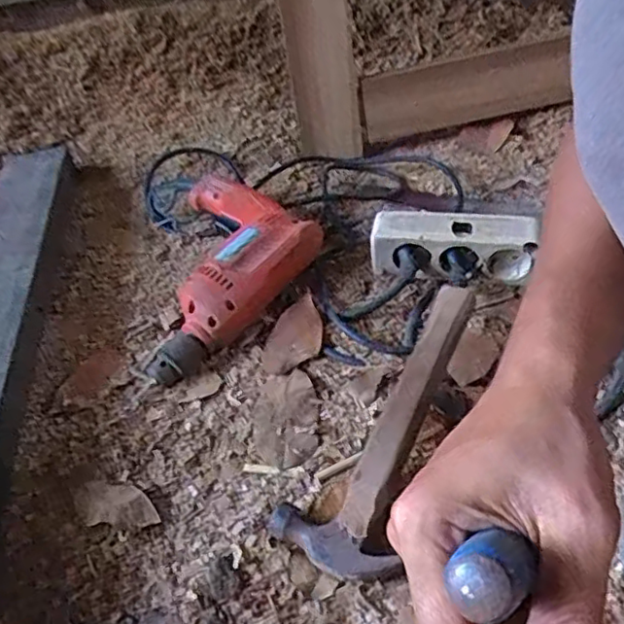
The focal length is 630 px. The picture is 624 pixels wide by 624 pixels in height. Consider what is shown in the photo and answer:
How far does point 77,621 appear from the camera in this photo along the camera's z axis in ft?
1.347

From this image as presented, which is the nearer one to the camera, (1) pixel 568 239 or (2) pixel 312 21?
(1) pixel 568 239

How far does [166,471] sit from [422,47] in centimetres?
67.8

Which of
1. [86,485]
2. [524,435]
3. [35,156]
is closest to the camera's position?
[524,435]

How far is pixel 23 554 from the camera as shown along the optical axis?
1.460 ft

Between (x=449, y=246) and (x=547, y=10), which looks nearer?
(x=449, y=246)

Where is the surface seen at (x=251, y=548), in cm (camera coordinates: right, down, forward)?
(-4.2, 16.4, 43.6)

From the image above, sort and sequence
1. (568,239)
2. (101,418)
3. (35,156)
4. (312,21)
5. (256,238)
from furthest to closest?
(35,156), (312,21), (256,238), (101,418), (568,239)

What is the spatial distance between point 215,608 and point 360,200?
1.484ft

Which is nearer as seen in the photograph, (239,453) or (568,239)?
(568,239)

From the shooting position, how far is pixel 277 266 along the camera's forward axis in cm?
58.2

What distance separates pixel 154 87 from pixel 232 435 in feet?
1.755

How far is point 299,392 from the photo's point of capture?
1.724ft

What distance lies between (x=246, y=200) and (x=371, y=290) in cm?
16.1

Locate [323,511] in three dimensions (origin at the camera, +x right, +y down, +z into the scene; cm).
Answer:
(0.8, 14.4, 45.3)

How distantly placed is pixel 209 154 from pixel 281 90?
0.444 ft

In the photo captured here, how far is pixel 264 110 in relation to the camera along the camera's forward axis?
83.0 centimetres

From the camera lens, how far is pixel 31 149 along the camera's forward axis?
0.824 meters

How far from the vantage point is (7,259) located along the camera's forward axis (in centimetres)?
62.0

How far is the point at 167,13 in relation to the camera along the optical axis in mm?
859

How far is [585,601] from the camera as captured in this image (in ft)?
0.691

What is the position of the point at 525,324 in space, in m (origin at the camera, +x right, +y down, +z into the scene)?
(0.101, 0.006, 0.297)

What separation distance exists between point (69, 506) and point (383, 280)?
34.0 centimetres
